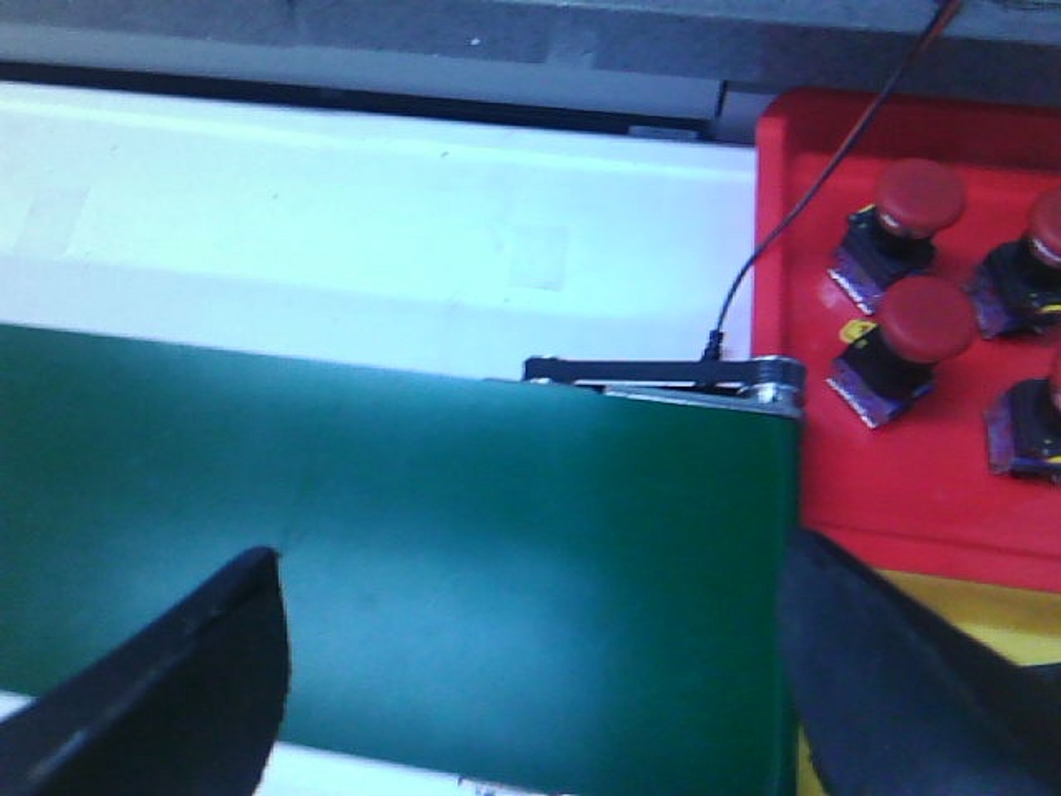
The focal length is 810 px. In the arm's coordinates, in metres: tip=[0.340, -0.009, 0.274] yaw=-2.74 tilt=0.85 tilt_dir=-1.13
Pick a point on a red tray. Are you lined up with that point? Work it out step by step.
Red tray: pixel (904, 493)
Going straight down, the gripper lands at: (568, 731)
Error right in the picture ≈ 0.154 m
Error up in the picture ≈ 0.103 m
Picture right, in the arm's axes = (cos(yaw), sin(yaw)) = (cos(-2.74), sin(-2.74)) = (-0.920, -0.391)
Picture up, in the arm's axes = (-sin(yaw), cos(yaw)) = (0.391, -0.920)
Move = error right · picture right + error up · picture up = 0.154 · (-0.920, -0.391) + 0.103 · (0.391, -0.920) = (-0.101, -0.155) m
Goal = tip + move = (0.340, -0.009) + (-0.101, -0.155) = (0.239, -0.164) m
Length of the move = √((-0.101)² + (-0.155)²) = 0.185 m
Lined up (within 0.02 m)? 0.185 ≥ 0.02, so no
